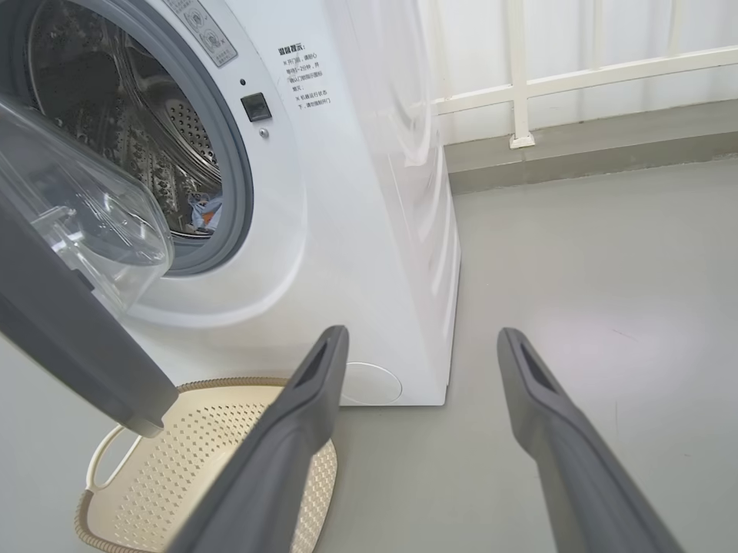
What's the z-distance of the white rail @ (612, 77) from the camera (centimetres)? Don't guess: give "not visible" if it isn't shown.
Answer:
93.4 cm.
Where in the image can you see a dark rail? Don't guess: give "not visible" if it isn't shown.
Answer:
not visible
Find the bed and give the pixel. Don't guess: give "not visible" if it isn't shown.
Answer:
not visible
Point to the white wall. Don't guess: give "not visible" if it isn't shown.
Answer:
(642, 31)
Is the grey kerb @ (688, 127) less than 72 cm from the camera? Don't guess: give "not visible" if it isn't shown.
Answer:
Nope.
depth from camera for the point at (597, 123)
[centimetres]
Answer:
107.6 cm.
